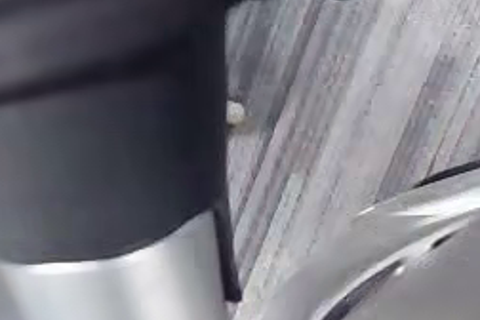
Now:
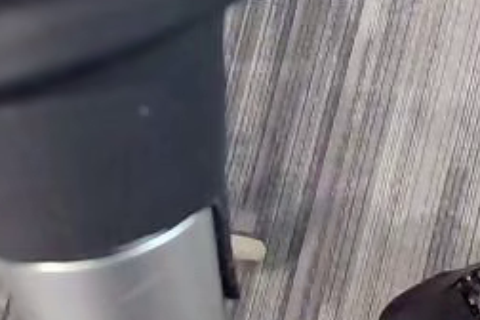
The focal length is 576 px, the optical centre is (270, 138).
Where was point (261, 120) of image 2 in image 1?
out of view
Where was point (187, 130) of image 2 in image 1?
on the gripper
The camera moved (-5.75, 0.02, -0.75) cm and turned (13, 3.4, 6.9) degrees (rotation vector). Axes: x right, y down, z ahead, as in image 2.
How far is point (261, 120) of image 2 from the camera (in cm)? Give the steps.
In image 1: out of view, so can't triangulate
Depth: about 67.6 cm
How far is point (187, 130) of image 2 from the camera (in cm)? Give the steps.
In image 1: it moves with the camera, so can't triangulate
Depth: about 5.8 cm
